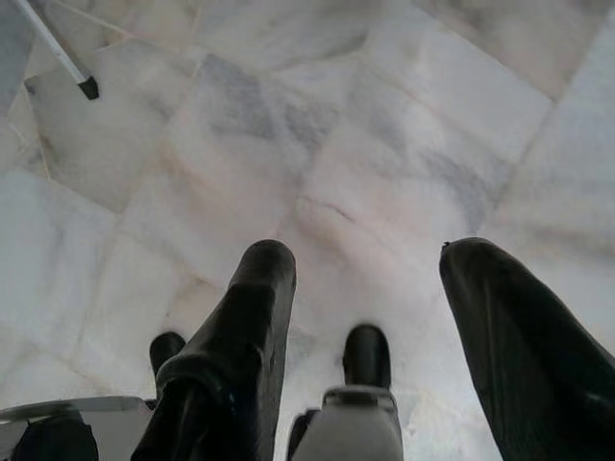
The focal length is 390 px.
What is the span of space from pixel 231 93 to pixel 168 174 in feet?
0.598

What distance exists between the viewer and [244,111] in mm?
678

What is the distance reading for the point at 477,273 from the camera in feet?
0.281

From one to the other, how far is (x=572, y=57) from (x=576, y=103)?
74 millimetres

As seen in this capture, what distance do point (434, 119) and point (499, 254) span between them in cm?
59.4

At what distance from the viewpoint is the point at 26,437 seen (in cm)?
25.4

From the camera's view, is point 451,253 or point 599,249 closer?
point 451,253

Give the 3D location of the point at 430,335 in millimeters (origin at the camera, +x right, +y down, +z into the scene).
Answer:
(192, 170, 603)

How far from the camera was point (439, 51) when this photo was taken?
2.081 feet

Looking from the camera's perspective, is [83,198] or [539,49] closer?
[539,49]

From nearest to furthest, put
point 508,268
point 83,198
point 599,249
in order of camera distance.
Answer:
point 508,268 < point 599,249 < point 83,198

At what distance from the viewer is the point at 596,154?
592 millimetres

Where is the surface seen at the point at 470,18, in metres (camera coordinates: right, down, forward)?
(0.266, -0.342, 0.630)

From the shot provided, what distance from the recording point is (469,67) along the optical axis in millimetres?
626

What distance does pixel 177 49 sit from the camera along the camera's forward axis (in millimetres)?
708

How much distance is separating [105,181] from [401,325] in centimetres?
58.3

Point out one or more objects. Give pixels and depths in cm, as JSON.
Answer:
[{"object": "marble floor", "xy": [384, 144], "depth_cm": 63.7}]

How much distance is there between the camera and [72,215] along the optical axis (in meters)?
0.715
